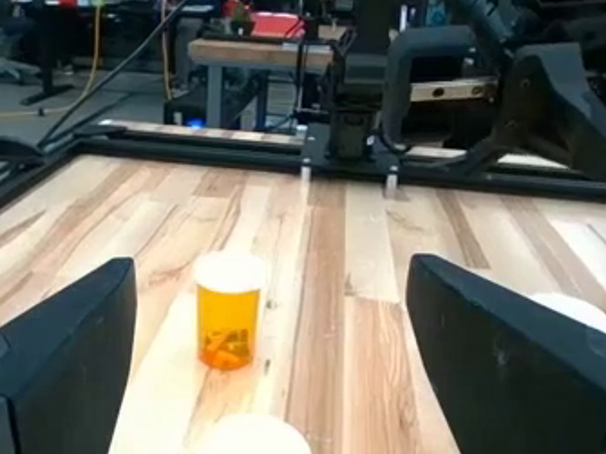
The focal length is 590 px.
Work out how far the mid-table bottles at (228, 310) is from the camera's viewpoint.
(a) 0.177 m
(b) 0.367 m

b

Find how much the mid-table bottles at (228, 310) is above or below the end effector axis, per the wrist camera.
(a) 0.145 m up
(b) 0.145 m down

b

Tell me the sideways distance I'd have to cover to line up with the mid-table bottles at (228, 310). Answer in meters.

0.009 m to the left.

